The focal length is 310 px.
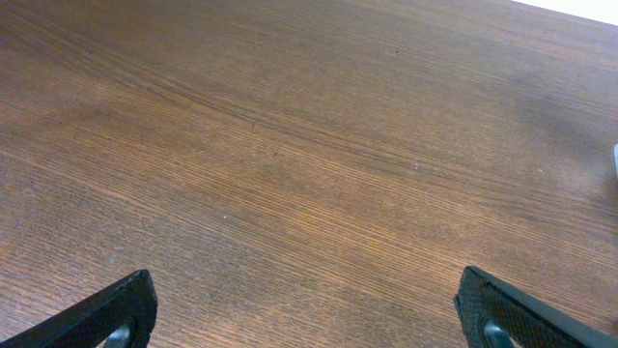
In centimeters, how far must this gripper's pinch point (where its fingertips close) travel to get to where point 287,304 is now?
11.1

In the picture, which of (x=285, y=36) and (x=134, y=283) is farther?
(x=285, y=36)

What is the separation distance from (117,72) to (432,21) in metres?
0.391

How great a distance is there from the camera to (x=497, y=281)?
0.082 metres

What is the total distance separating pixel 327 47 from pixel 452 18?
0.206 m

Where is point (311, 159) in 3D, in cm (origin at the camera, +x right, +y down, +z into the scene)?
(0.1, -1.3, 26.4)

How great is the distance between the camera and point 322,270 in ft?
0.686

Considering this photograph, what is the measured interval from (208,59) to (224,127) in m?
0.102

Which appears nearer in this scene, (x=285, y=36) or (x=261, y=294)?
(x=261, y=294)

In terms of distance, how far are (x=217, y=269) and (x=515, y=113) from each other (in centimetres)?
32.6

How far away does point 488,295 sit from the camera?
0.263 ft

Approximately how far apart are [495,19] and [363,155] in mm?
350

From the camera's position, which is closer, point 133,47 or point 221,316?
point 221,316

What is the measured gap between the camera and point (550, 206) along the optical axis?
26.0cm

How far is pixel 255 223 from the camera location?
0.224 metres

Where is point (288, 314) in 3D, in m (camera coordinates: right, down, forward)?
(-0.014, 0.086, 0.191)

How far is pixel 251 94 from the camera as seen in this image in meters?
0.303

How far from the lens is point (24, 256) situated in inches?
7.68

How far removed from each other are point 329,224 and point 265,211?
0.048 metres

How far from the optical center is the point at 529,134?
30.9 cm

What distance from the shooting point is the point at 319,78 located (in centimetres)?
32.8

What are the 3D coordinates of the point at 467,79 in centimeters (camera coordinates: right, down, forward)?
(17.9, -10.8, 35.4)

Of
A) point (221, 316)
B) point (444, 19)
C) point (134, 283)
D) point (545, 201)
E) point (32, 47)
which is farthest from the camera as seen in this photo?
point (444, 19)

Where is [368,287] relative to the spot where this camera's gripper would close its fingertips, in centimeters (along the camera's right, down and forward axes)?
(3.9, 4.0, 11.0)

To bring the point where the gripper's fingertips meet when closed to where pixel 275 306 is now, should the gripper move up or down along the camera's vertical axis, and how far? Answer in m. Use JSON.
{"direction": "down", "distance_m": 0.048}

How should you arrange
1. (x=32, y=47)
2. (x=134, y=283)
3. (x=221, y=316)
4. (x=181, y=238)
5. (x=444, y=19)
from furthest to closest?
(x=444, y=19), (x=32, y=47), (x=181, y=238), (x=221, y=316), (x=134, y=283)

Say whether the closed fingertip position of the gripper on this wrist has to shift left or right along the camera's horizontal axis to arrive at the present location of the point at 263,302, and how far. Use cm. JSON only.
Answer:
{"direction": "left", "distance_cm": 2.8}
